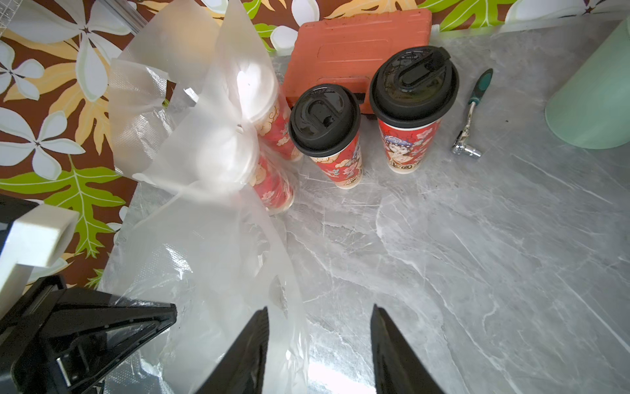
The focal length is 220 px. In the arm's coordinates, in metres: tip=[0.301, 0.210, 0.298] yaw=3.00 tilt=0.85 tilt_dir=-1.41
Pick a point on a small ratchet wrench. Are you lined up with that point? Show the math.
Small ratchet wrench: at (473, 112)
Where the gripper would land if it went straight down: (372, 292)
Offset right in the image ≈ 0.189 m
Offset up in the image ≈ 0.270 m
Image right, in the arm's axes = (cos(yaw), sin(yaw)) = (cos(3.00), sin(3.00)) = (-0.990, 0.141)
Image up, in the arm's axes = (-sin(yaw), cos(yaw)) = (-0.141, -0.990)
Move = offset right × image right + offset up × image up = 0.189 × (-0.990, 0.141) + 0.270 × (-0.141, -0.990) = (-0.225, -0.241) m
Target = tip + move = (0.301, 0.210) + (-0.225, -0.241) = (0.076, -0.031) m
Length of the move = √((-0.225)² + (-0.241)²) = 0.330 m
Lined up (within 0.02 m)? 0.330 ≥ 0.02, so no
